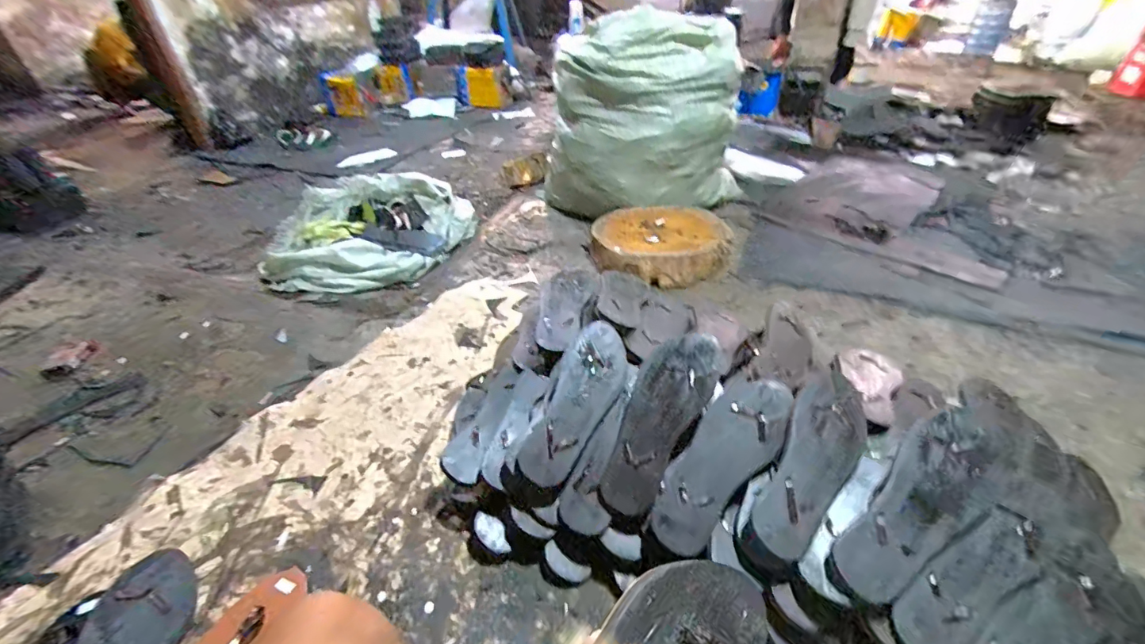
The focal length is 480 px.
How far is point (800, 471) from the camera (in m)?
0.56
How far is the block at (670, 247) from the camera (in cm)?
130.1
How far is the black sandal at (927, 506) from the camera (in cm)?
53.6
